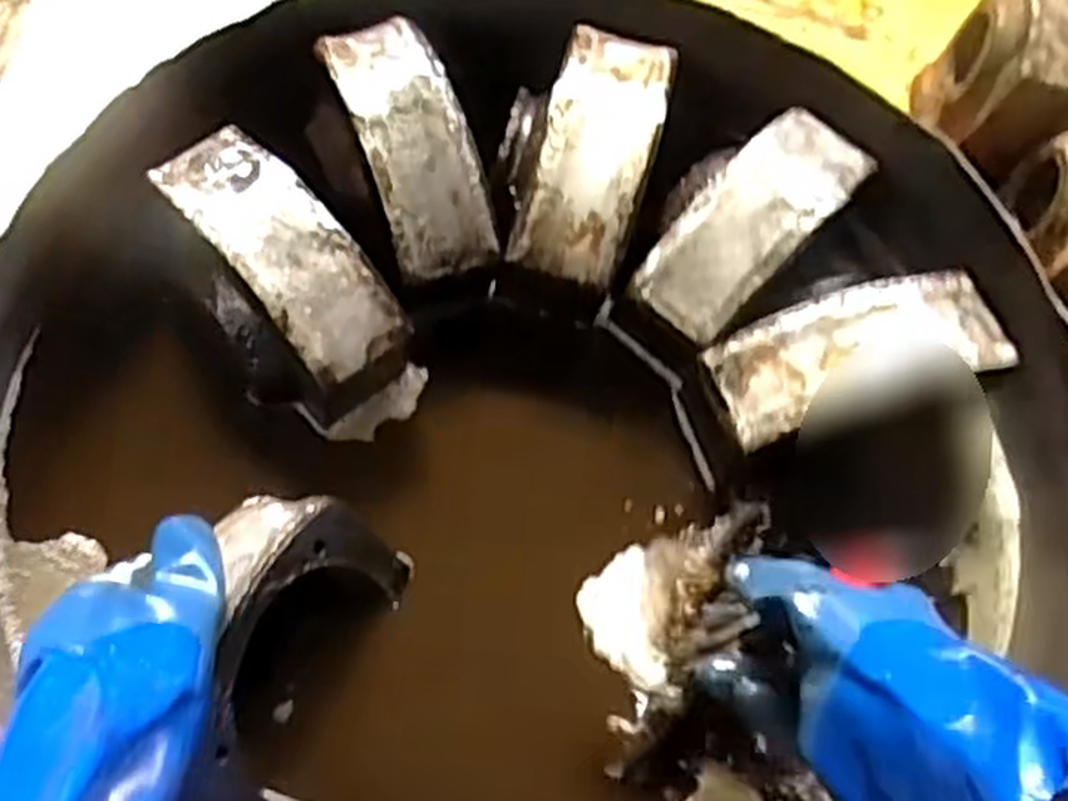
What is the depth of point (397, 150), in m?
0.558
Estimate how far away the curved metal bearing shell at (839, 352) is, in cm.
54.5
